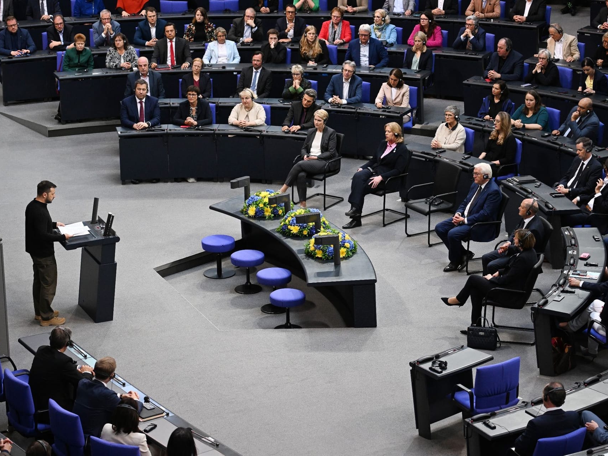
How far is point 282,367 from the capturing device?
8.23m

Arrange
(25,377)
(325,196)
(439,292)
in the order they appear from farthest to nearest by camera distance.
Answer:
(325,196)
(439,292)
(25,377)

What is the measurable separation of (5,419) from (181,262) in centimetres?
372

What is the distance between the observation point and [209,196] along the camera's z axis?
12.9m

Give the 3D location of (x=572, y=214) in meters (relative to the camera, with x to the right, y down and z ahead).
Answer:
(3.29, -0.16, 10.32)

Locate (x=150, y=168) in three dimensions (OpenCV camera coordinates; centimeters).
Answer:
(-243, -95, 1339)

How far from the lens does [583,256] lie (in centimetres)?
909

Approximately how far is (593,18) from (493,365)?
12854 mm

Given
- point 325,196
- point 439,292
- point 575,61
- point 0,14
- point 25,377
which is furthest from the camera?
point 0,14

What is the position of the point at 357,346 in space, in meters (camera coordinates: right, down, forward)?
(0.54, 1.22, 8.62)

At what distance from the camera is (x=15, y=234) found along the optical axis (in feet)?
36.7

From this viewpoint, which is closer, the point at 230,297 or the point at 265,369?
the point at 265,369

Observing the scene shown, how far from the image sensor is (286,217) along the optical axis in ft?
33.3

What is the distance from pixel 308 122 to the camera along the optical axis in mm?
13289

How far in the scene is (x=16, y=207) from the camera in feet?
39.7

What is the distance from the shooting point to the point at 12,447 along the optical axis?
21.2ft

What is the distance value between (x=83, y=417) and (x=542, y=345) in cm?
433

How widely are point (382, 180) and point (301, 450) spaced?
559cm

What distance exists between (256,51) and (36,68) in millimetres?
4277

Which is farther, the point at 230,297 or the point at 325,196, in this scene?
the point at 325,196

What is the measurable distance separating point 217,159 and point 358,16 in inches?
227

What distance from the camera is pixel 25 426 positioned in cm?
674

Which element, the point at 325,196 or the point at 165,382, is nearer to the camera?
the point at 165,382
